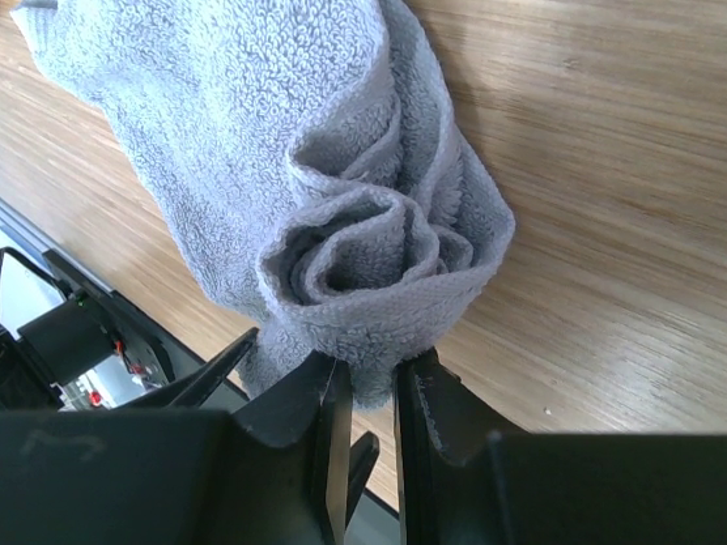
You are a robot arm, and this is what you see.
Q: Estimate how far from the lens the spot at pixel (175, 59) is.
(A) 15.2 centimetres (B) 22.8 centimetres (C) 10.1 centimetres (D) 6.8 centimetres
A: (A) 15.2 centimetres
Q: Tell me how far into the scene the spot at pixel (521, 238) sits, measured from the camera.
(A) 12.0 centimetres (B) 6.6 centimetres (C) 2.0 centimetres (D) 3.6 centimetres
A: (A) 12.0 centimetres
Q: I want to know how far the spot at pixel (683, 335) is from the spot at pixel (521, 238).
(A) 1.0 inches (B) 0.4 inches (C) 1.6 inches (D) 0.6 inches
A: (C) 1.6 inches
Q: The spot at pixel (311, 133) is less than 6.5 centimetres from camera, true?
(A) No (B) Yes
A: (A) No
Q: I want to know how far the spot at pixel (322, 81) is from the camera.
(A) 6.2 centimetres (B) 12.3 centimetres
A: (B) 12.3 centimetres
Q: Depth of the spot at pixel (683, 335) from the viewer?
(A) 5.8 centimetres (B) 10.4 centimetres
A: (B) 10.4 centimetres
